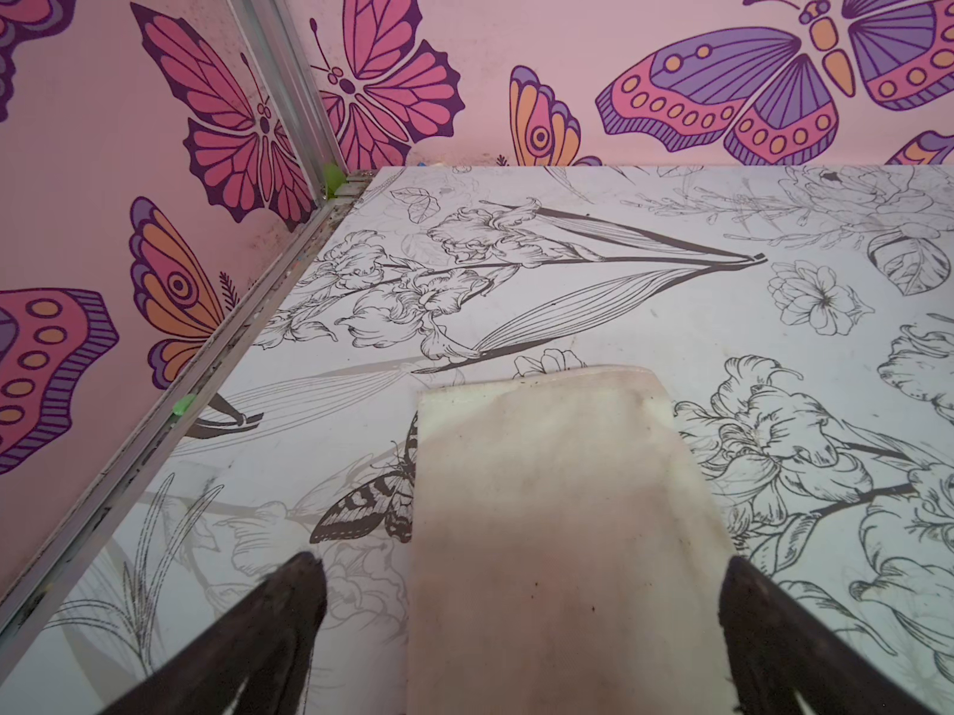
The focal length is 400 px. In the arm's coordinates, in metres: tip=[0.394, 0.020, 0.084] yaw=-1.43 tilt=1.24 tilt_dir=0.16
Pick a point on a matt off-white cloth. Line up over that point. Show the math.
Matt off-white cloth: at (573, 549)
Spot straight below the gripper: (533, 638)
Error right in the image ≈ 0.017 m
Error up in the image ≈ 0.027 m
Image right, in the arm's axes = (cos(yaw), sin(yaw)) = (cos(-1.43), sin(-1.43)) = (0.140, -0.990)
Image up, in the arm's axes = (-sin(yaw), cos(yaw)) = (0.990, 0.140)
Move = error right × image right + error up × image up = 0.017 × (0.140, -0.990) + 0.027 × (0.990, 0.140) = (0.029, -0.013) m
New position = tip + move = (0.394, 0.020) + (0.029, -0.013) = (0.423, 0.007) m
Length of the move = √(0.029² + (-0.013)²) = 0.032 m
Lined up already (within 0.02 m)? 0.032 ≥ 0.02, so no
